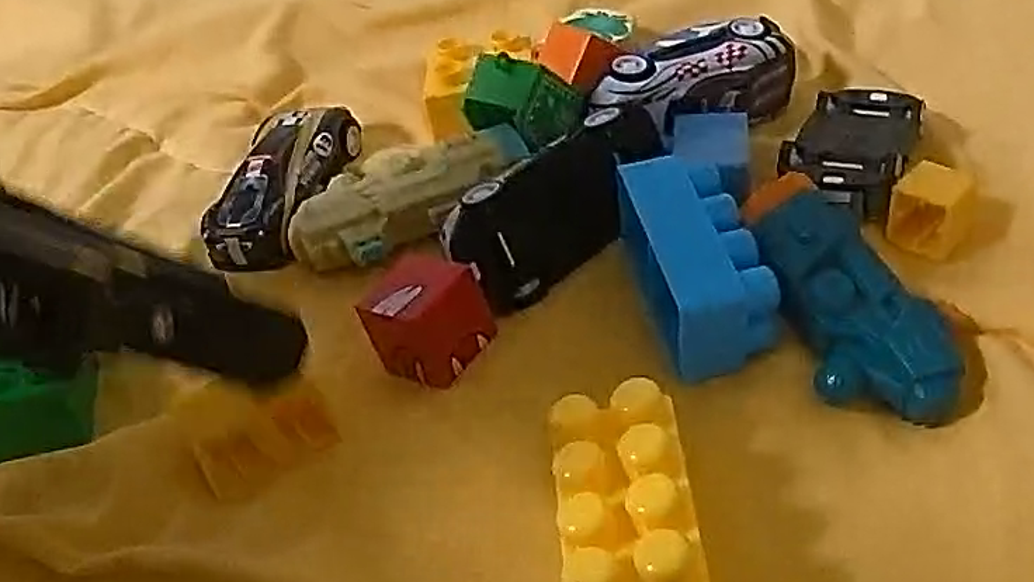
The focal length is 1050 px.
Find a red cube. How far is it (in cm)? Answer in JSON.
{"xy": [424, 321], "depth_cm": 22.4}
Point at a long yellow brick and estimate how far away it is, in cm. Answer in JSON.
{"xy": [632, 525], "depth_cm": 18.2}
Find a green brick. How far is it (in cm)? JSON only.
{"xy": [28, 405], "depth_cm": 22.1}
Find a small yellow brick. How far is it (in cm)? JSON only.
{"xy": [267, 440], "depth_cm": 21.9}
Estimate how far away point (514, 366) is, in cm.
23.5
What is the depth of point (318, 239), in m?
0.257
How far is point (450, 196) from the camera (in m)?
0.261
